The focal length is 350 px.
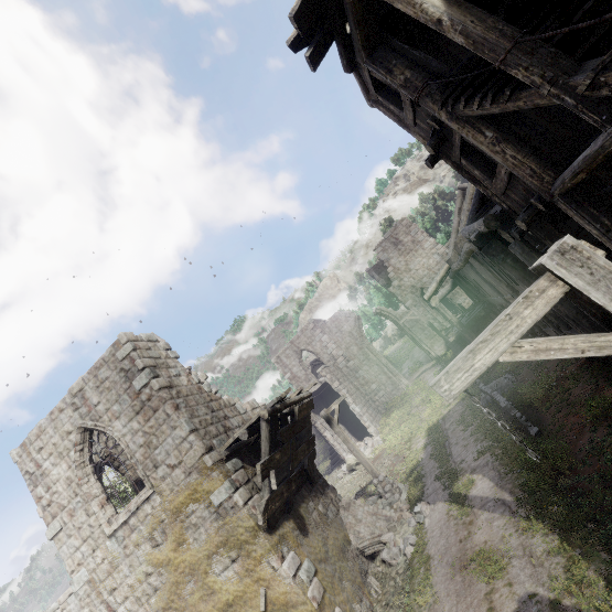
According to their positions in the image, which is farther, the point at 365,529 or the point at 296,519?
the point at 365,529

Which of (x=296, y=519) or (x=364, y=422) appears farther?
(x=364, y=422)

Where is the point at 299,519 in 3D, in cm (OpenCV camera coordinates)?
(-23, 669, 1139)

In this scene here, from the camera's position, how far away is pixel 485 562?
867cm

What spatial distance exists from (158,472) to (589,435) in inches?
466

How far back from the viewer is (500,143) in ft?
22.0

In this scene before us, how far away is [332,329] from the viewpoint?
113ft

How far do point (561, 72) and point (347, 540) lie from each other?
45.7ft

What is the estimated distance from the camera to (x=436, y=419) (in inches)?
779

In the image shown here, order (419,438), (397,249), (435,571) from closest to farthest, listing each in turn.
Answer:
1. (435,571)
2. (419,438)
3. (397,249)

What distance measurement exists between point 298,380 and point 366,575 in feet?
75.4

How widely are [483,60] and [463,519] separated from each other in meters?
11.6

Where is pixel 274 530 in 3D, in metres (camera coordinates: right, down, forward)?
(-0.91, 6.22, 10.05)

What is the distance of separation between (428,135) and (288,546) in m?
11.7

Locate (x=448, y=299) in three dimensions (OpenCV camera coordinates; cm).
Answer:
(1241, -63, 3153)

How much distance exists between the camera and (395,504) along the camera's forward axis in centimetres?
1490

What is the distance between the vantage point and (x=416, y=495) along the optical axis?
14.4 meters

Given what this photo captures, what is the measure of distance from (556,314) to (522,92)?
9.20 meters

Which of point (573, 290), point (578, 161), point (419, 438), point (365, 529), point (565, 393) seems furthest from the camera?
point (419, 438)

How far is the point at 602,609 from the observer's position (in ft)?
19.4

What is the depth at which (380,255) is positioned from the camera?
110ft

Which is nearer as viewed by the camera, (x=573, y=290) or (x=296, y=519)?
(x=573, y=290)

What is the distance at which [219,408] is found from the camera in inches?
504
